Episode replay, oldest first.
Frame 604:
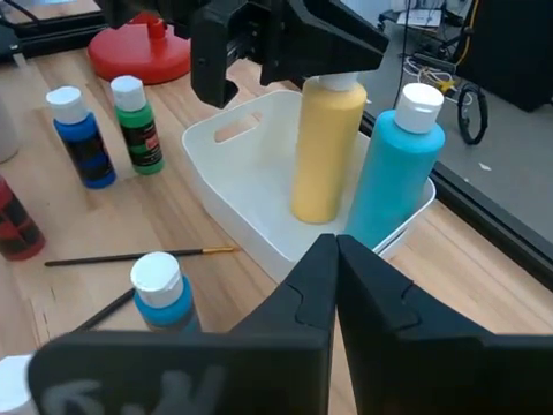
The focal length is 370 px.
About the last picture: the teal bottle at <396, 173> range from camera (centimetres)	25.9
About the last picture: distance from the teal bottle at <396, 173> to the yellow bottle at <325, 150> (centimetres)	6.5
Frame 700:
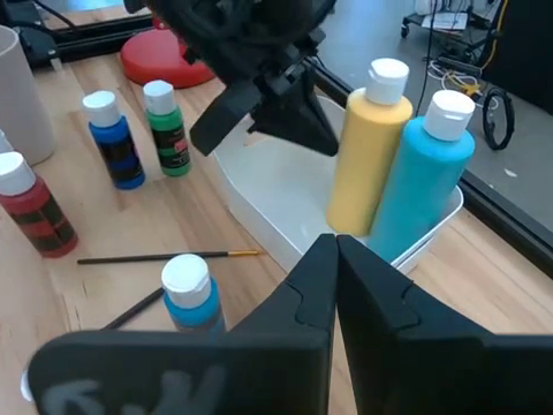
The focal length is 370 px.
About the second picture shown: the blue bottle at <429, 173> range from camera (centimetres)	24.9
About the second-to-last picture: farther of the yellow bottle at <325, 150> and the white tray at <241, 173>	white tray
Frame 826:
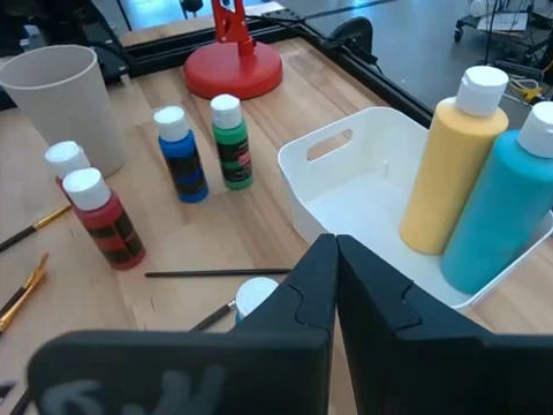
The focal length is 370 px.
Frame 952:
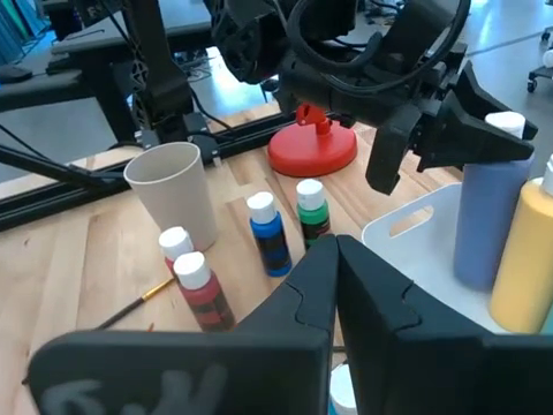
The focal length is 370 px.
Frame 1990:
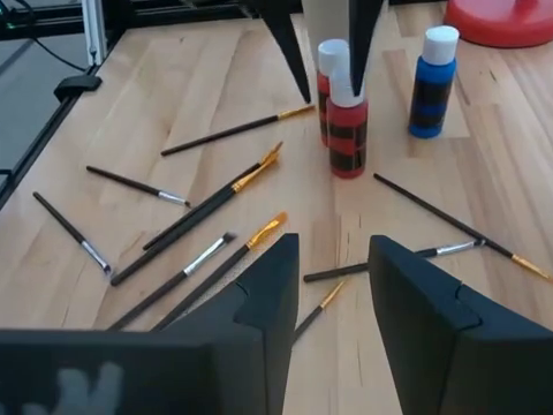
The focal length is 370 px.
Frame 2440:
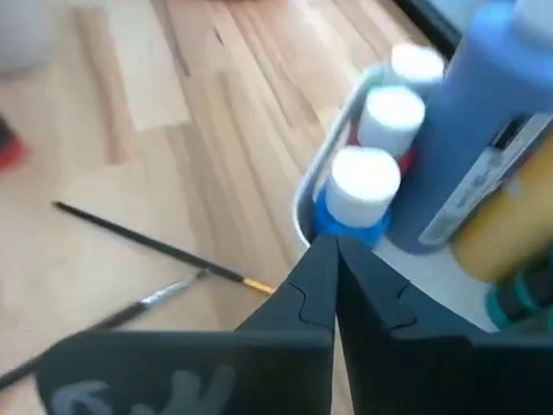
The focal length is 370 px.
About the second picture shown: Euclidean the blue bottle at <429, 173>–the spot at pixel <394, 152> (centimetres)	4.4
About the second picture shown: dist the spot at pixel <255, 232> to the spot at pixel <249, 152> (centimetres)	13.5
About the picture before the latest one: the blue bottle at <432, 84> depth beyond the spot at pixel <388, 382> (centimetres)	8.8
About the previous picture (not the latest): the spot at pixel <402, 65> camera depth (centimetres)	44.7
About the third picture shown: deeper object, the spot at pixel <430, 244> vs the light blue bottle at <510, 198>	spot at pixel <430, 244>
